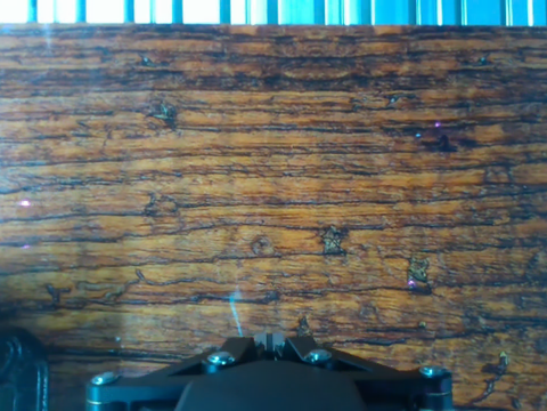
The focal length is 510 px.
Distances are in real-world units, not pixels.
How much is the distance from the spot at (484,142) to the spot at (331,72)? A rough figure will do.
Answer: 0.14 meters
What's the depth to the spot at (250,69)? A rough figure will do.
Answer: 0.43 meters
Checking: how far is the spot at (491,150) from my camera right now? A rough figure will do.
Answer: 0.44 meters
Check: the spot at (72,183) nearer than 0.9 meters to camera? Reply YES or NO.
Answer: YES
